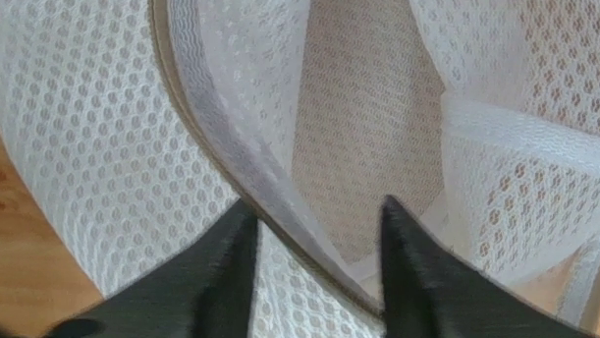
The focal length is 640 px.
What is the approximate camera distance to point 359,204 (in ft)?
0.715

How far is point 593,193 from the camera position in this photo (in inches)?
6.25

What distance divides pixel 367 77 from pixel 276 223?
7.2 cm

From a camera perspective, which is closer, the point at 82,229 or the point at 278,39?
the point at 278,39

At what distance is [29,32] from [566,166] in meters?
0.143

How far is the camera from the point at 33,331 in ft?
0.793

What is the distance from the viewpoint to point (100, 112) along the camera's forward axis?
17.9cm

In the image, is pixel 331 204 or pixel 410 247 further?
pixel 331 204

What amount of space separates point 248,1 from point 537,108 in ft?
0.245

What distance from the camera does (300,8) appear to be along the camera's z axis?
0.153 m

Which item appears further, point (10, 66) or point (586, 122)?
point (10, 66)

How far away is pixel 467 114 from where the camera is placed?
0.514 ft

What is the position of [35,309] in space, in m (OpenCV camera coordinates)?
(-0.096, 0.051, 0.238)

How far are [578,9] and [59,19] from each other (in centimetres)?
13.3

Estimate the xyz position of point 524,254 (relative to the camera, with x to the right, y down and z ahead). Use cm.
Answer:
(5.7, 2.2, 16.2)

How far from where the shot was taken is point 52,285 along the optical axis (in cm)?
23.3

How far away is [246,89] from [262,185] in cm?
2.3

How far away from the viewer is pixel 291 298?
17.8 cm

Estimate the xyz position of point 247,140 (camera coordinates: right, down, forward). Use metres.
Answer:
(-0.012, -0.007, 0.147)

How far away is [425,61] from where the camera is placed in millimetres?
196

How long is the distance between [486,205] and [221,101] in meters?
0.068

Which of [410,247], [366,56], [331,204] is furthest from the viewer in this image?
[331,204]

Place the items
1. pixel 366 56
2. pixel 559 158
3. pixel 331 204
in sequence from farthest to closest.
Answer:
pixel 331 204 → pixel 366 56 → pixel 559 158
